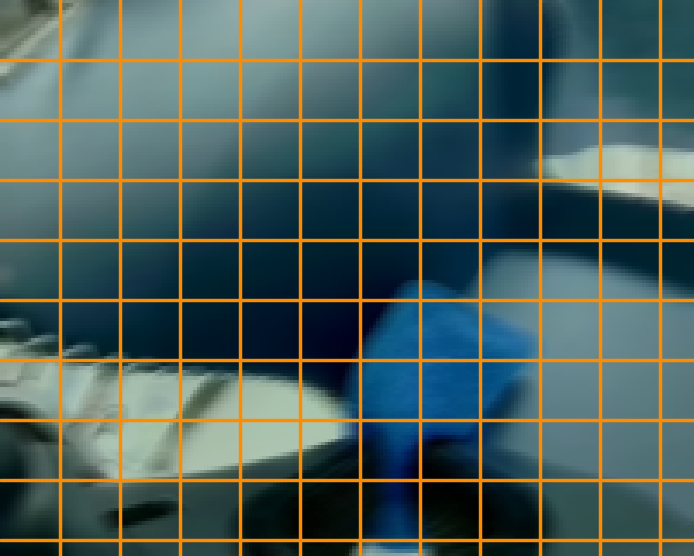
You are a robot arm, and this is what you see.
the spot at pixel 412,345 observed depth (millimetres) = 105
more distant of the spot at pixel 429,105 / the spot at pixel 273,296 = spot at pixel 429,105
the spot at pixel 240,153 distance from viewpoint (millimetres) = 108
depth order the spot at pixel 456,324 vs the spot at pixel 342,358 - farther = spot at pixel 342,358
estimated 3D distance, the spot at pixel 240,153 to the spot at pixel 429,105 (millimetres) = 130
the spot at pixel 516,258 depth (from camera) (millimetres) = 192
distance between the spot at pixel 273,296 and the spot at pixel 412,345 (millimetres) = 74
